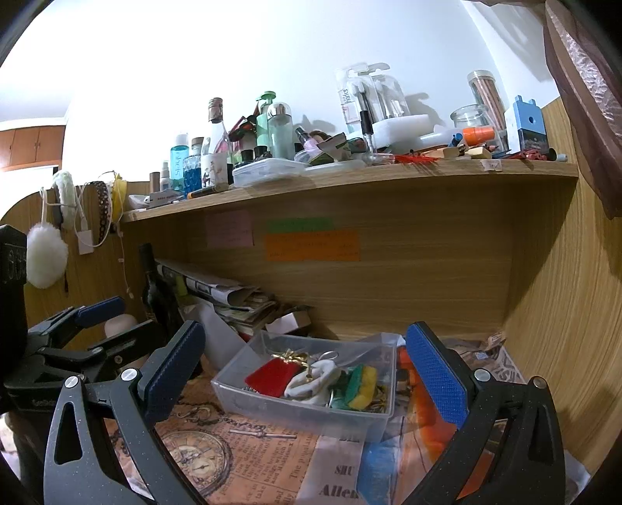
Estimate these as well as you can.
Q: Say which is nearer to the lens: point x=436, y=293 or the red velvet pouch.
A: The red velvet pouch
